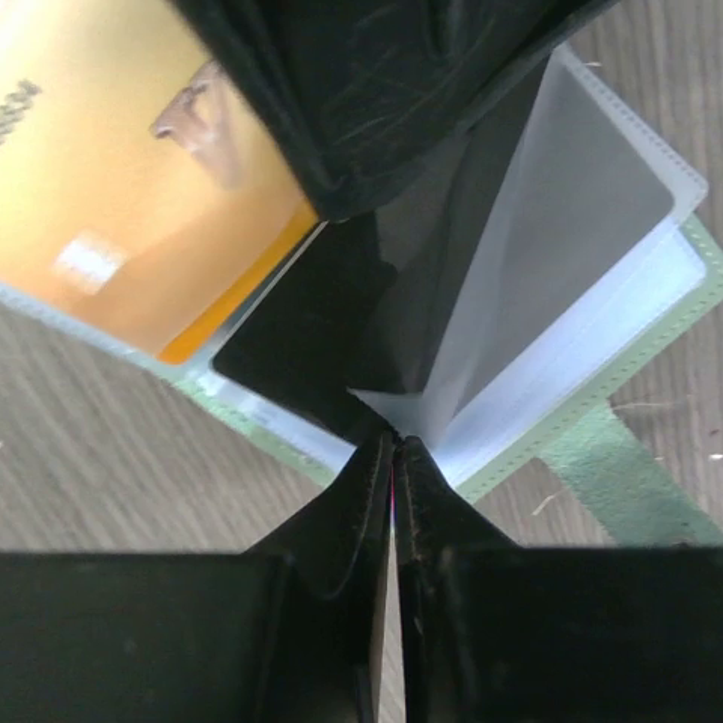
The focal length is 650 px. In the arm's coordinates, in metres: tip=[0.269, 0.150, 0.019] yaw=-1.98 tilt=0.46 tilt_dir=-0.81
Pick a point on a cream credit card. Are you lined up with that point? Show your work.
Cream credit card: pixel (97, 181)
Going straight down, the gripper lands at: (382, 428)
Gap right in the picture ≈ -0.049 m
Gap up in the picture ≈ 0.063 m
Picture right, in the arm's axes = (cos(yaw), sin(yaw)) = (cos(-1.98), sin(-1.98)) = (-0.398, -0.917)
Picture up, in the arm's axes = (-sin(yaw), cos(yaw)) = (0.917, -0.398)
Move = gap right × picture right + gap up × picture up = -0.049 × (-0.398, -0.917) + 0.063 × (0.917, -0.398) = (0.077, 0.020) m
Goal = tip + move = (0.269, 0.150) + (0.077, 0.020) = (0.346, 0.170) m
Distance to move = √(0.077² + 0.020²) = 0.080 m
Lined up (within 0.02 m)? 0.080 ≥ 0.02, so no
